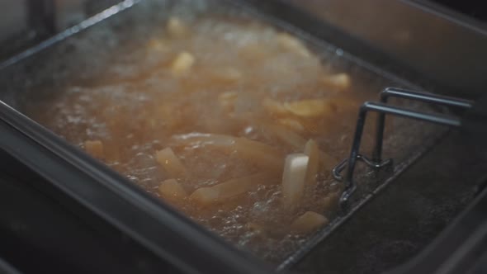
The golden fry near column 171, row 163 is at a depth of 51.7 cm.
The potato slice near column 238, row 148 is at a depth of 52.4 cm.
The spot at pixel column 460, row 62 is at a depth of 58.6 cm.
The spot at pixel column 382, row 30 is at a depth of 61.2 cm.
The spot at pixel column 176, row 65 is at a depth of 60.3 cm.
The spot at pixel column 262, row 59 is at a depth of 61.6 cm.
